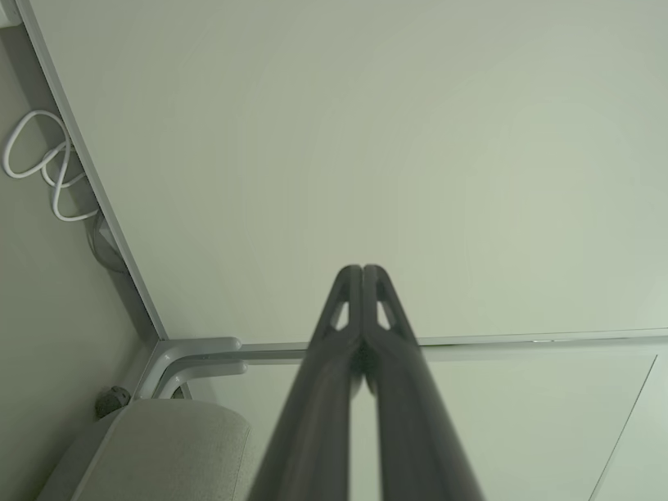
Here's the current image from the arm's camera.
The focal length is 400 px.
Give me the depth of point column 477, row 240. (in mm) 746
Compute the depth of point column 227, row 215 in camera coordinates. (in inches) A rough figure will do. 30
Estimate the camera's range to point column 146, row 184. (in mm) 729
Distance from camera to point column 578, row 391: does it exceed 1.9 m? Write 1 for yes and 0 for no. 0
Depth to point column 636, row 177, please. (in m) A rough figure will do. 0.64
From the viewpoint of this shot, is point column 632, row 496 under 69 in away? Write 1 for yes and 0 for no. 1
